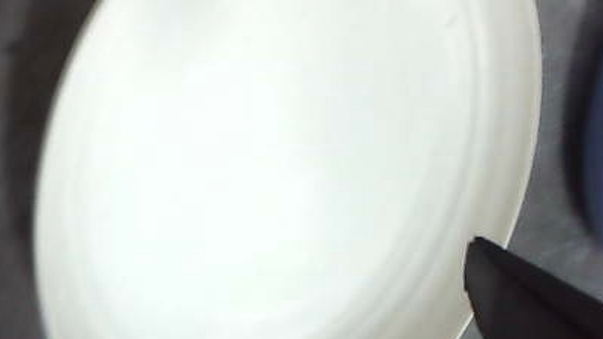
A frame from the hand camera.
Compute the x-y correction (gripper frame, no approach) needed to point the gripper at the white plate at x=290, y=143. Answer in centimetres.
To line the gripper up with the white plate at x=290, y=143 in its own frame, it should move 2.4 centimetres right and 2.6 centimetres down.

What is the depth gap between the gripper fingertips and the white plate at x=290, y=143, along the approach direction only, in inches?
The white plate at x=290, y=143: 4.3 inches.

